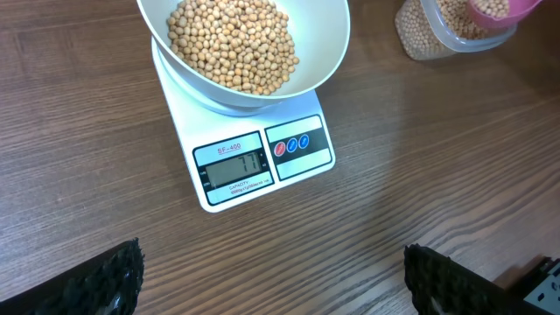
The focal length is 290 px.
Operator: Between the pink scoop and the display, which lies closer to the gripper fingers?
Robot: the display
Operator: Which one, up or down in the camera frame, makes the tool point straight at the white bowl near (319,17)?
Robot: up
Operator: Along the approach vector, what's the offset from the TCP to the white bowl?
Robot: 22.5 cm
Operator: Is the scale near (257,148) still farther away than 10 cm along the line the tool tip is pointing?
Robot: yep
Operator: The gripper needs to line up with the scale; what side-to-side move does that take?
Robot: 2.3 cm to the left
Operator: Sideways, where's the white bowl compared to the fingertips?
Robot: 3.6 cm to the right
